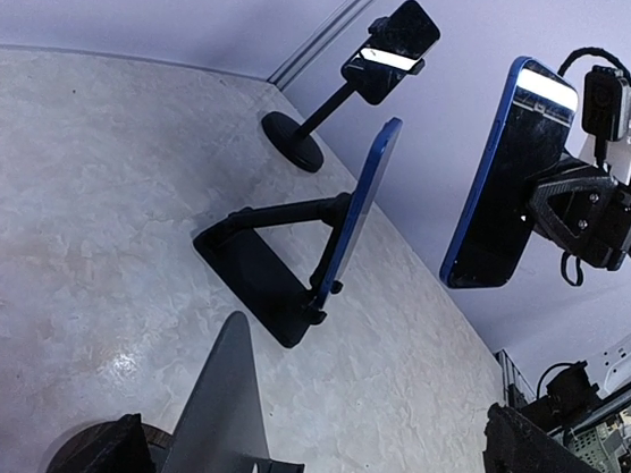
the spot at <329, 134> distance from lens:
79.7 centimetres
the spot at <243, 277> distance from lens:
30.8 centimetres
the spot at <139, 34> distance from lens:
41.1 centimetres
